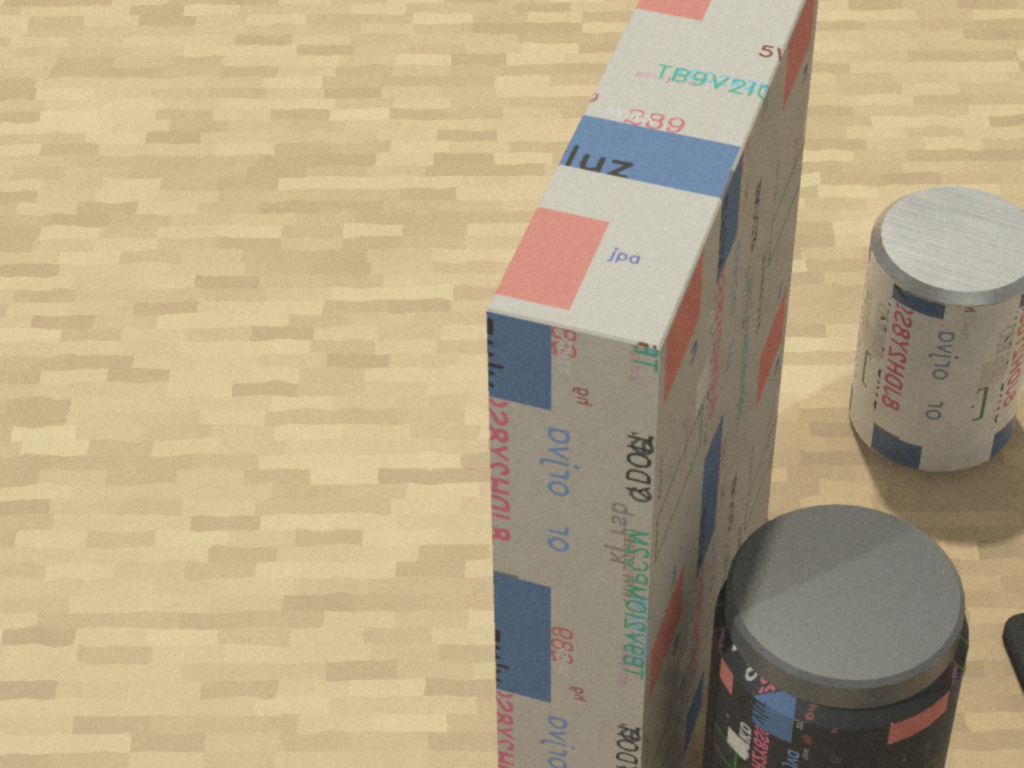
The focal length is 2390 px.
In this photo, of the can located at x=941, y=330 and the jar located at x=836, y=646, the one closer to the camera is the jar.
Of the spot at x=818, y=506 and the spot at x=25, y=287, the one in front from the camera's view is the spot at x=818, y=506.
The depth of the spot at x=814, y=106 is 124.0 centimeters.
